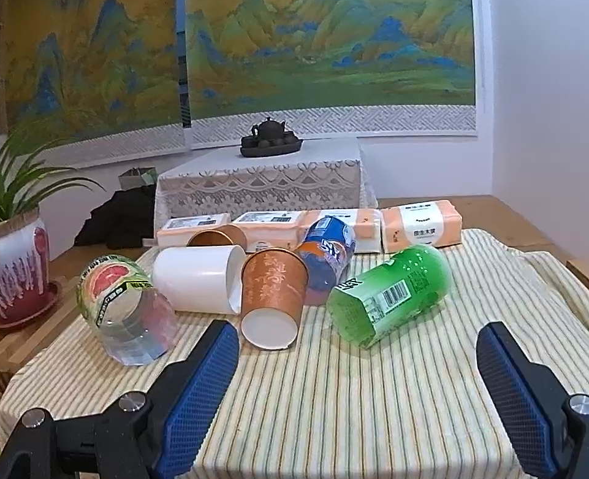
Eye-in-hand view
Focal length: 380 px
the spot at pixel column 461, row 129 distance from viewpoint: 1.7m
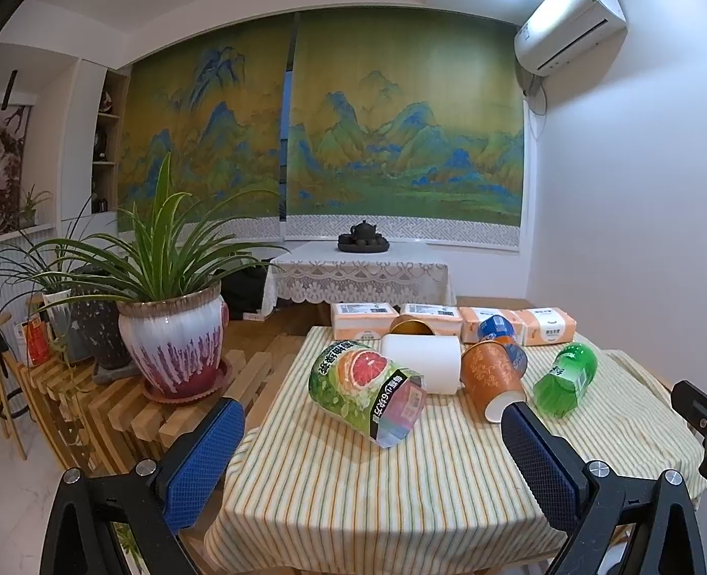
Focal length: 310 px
the spot at pixel column 315, row 354 distance from viewpoint: 0.5m
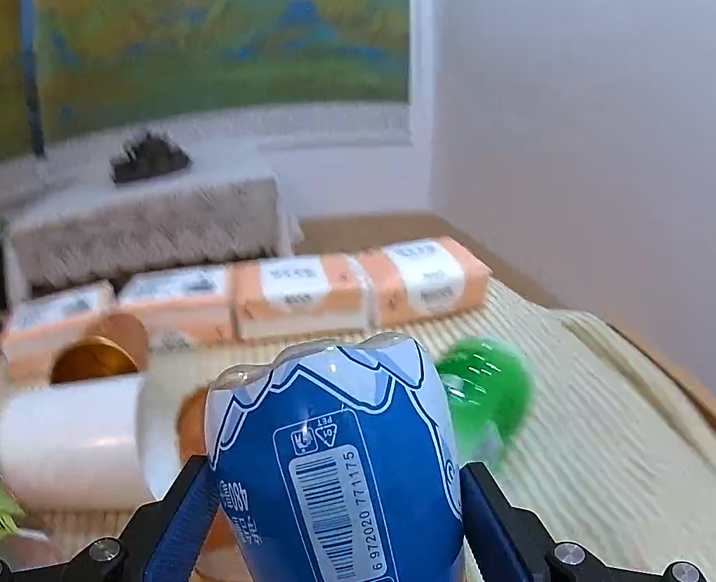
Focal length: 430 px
the spot at pixel column 5, row 174 distance from viewpoint: 1.3m
